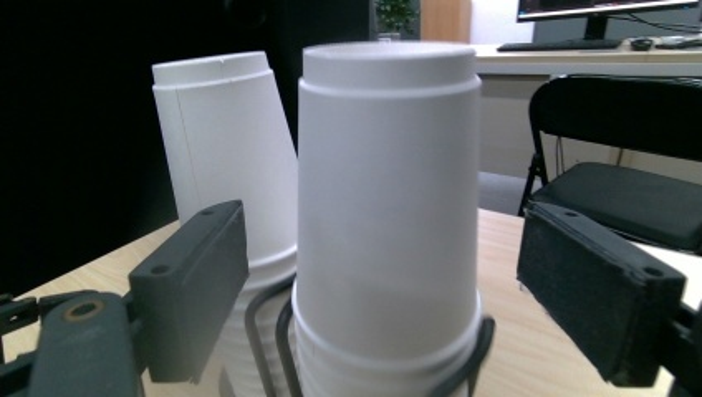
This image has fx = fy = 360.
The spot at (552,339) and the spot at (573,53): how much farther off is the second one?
From the viewpoint, the spot at (573,53) is farther than the spot at (552,339) by approximately 1029 millimeters.
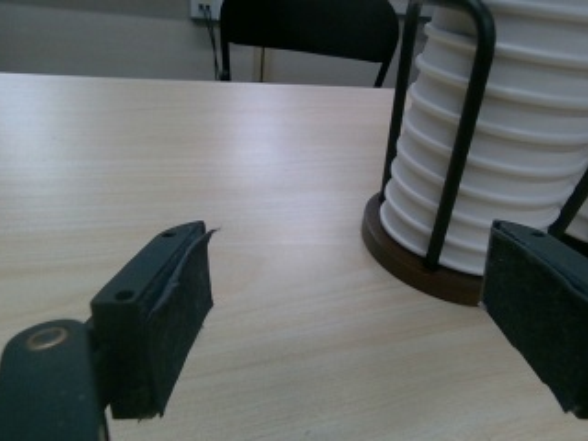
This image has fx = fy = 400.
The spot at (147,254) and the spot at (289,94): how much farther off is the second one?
From the viewpoint, the spot at (289,94) is farther than the spot at (147,254) by approximately 395 millimeters.
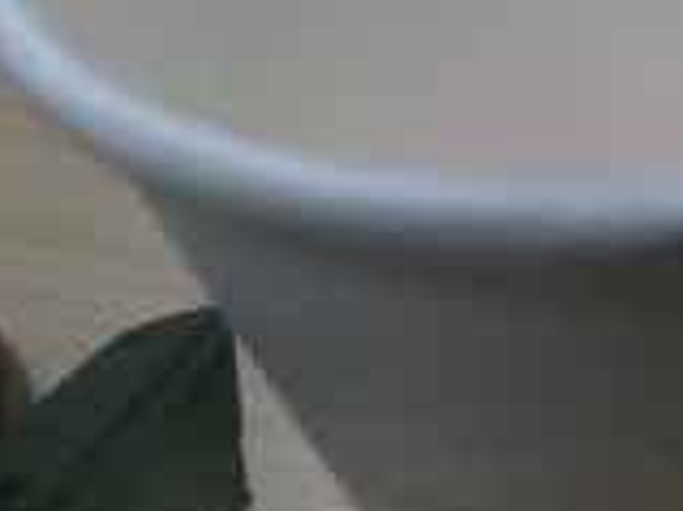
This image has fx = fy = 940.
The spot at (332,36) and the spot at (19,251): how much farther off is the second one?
From the viewpoint, the spot at (19,251) is farther than the spot at (332,36) by approximately 111 millimeters.
